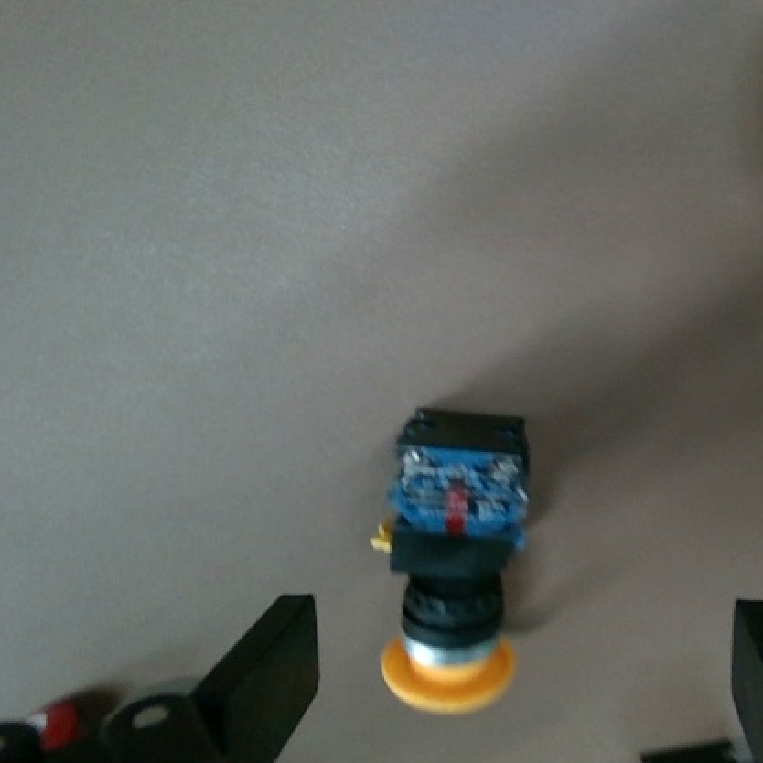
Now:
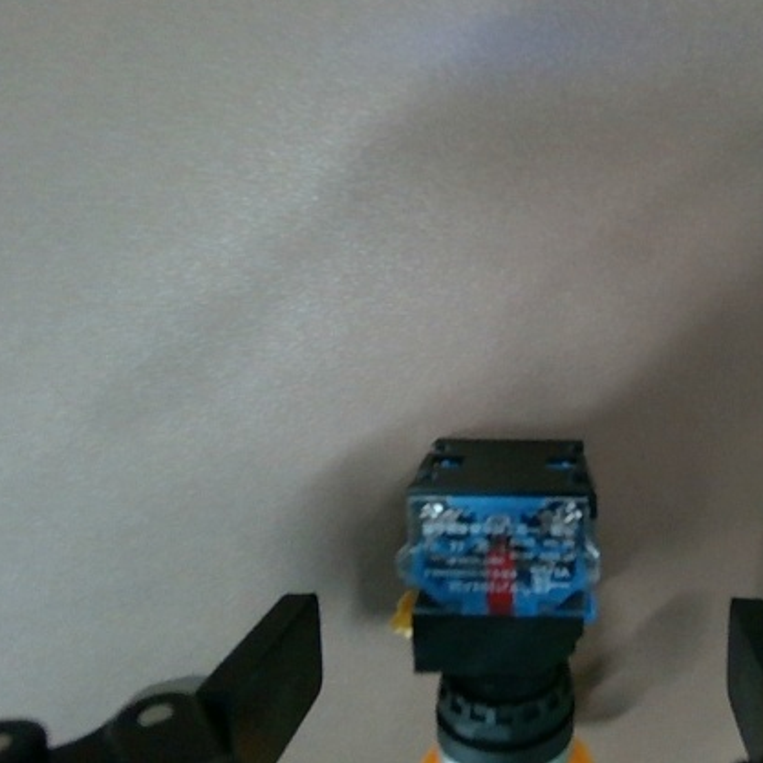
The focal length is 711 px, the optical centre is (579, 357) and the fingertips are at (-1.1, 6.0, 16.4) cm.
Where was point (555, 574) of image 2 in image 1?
[494, 508]
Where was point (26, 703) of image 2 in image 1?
[87, 591]
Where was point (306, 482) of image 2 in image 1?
[316, 433]
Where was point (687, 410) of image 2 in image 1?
[599, 402]
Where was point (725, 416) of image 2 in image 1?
[627, 408]
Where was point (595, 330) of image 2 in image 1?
[538, 339]
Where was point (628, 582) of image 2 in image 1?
[549, 524]
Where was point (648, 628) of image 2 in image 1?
[563, 560]
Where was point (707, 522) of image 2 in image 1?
[610, 485]
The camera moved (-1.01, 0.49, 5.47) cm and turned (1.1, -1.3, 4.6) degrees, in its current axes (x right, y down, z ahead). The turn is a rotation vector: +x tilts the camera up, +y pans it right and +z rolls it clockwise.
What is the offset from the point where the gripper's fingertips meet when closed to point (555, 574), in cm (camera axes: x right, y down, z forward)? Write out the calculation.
Same point in image 1: (494, 508)
Lens distortion: small
Without the rotation = (494, 508) rotated by (-1.1, 1.3, -4.6) degrees = (523, 528)
Disparity in y = 528 - 574 = -46 px
Pixels from centre = 528 - 357 = 171 px
Depth = (focal length * move down - pixels from centre * move ahead) / disparity = (711 * 0.49 - 171 * 5.47) / (-46) = (348.39 - 935.37) / (-46) = -586.98 / (-46) = 12.8 cm
Right of the camera = (x - centre x) * depth / focal length = (555 - 579) * 12.8 / 711 = -0.4 cm
Down from the camera = (y - centre y) * depth / focal length = (574 - 357) * 12.8 / 711 = 3.9 cm
Offset = (right, down, depth) - fingertips = (-0.4, 3.9, 12.8) - (-1.1, 6.0, 16.4) = (0.7, -2.1, -3.6) cm
Would the fingertips close on that exact spot? no
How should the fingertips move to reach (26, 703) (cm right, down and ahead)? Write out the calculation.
Same point in image 1: (87, 591)
Lens distortion: small
Without the rotation = (87, 591) rotated by (-1.1, 1.3, -4.6) degrees = (128, 640)
Disparity in x = 128 - 26 = 102 px
Pixels from centre = 128 - 579 = -451 px
Depth = (focal length * move right - pixels from centre * move ahead) / disparity = (711 * (-1.01) - (-451) * 5.47) / 102 = (-718.11 - (-2466.97)) / 102 = 1748.86 / 102 = 17.1 cm
Right of the camera ≈ -13.4 cm
Down from the camera ≈ 8.5 cm
Offset = (right, down, depth) - fingertips = (-13.4, 8.5, 17.1) - (-1.1, 6.0, 16.4) = (-12.3, 2.5, 0.7) cm
Would the fingertips close on that exact spot? no
